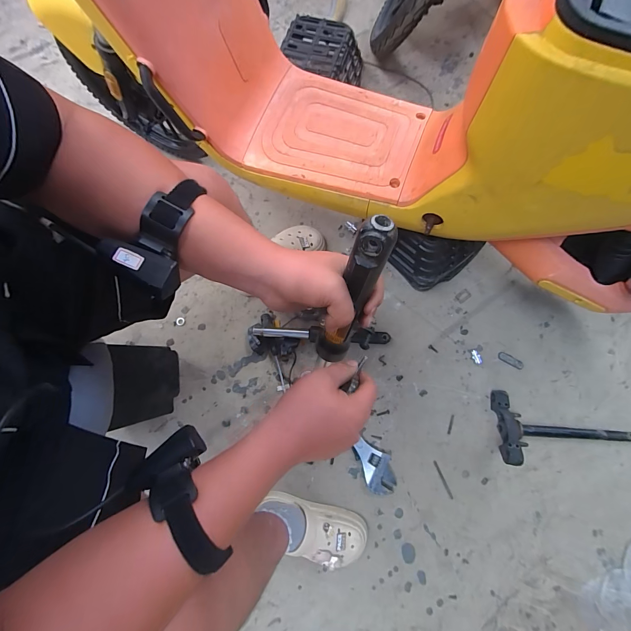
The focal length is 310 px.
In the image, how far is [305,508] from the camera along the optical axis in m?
0.72

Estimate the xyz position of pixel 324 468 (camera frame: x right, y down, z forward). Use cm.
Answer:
(2.3, 38.3, 78.2)

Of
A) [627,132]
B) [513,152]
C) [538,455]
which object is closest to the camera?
[627,132]

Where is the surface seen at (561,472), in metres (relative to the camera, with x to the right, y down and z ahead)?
(0.618, 0.397, 0.789)

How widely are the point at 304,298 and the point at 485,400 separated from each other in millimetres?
743

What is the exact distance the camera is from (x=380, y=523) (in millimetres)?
758

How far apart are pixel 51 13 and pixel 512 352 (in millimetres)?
1262

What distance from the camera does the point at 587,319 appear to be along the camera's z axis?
2.900 ft

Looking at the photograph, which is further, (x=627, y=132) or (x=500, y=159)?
(x=500, y=159)

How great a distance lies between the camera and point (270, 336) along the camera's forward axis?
0.81 metres

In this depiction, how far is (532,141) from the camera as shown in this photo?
39.7cm

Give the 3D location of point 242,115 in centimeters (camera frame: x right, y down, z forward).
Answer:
(-14.7, -40.3, 63.1)

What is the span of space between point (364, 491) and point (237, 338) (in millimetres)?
505

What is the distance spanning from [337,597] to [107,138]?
94.6cm

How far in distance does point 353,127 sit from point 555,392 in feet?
2.76

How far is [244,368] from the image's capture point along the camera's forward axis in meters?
0.83

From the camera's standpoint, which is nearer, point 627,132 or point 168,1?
point 627,132

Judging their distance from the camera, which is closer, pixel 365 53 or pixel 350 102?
pixel 350 102

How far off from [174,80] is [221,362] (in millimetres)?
603

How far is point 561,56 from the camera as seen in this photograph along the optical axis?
12.57 inches

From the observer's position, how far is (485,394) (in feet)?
2.73

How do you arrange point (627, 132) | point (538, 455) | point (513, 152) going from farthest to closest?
point (538, 455) > point (513, 152) > point (627, 132)

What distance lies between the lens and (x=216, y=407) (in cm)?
81.1
